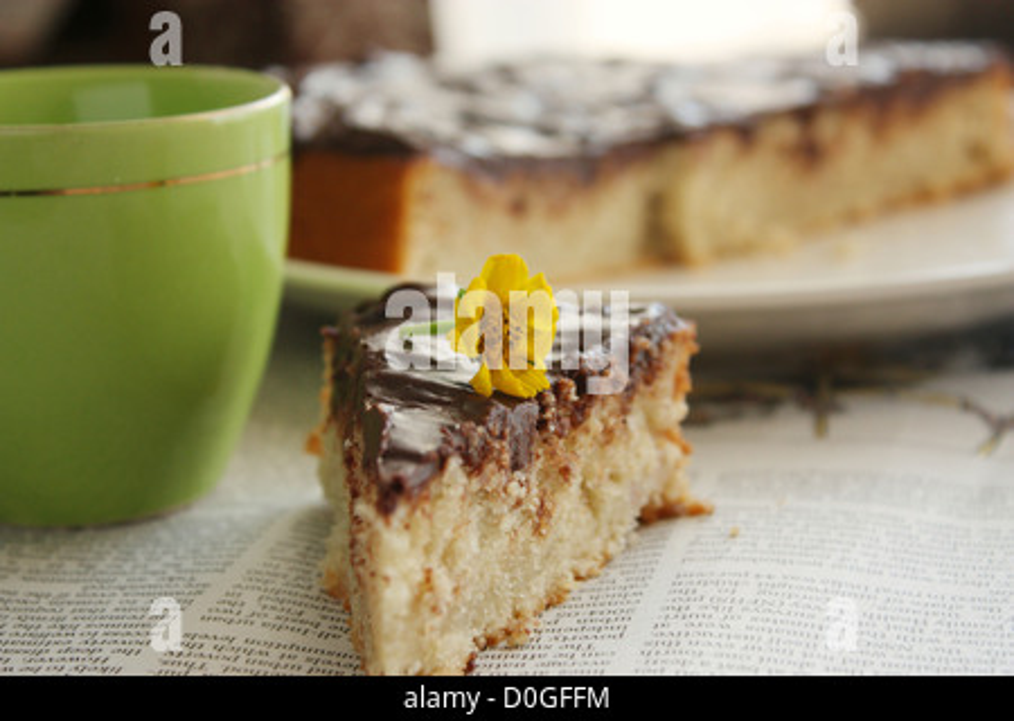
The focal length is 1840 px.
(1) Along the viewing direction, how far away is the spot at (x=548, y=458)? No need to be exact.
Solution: around 0.32 m
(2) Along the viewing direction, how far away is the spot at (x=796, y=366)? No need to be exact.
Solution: around 0.43 m
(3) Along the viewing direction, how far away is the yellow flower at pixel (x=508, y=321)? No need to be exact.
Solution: around 0.32 m
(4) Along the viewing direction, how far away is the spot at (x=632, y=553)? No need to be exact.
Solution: around 0.34 m
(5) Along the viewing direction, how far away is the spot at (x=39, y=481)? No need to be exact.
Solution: around 0.35 m
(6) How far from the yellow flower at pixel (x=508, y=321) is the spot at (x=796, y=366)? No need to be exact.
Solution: around 0.14 m
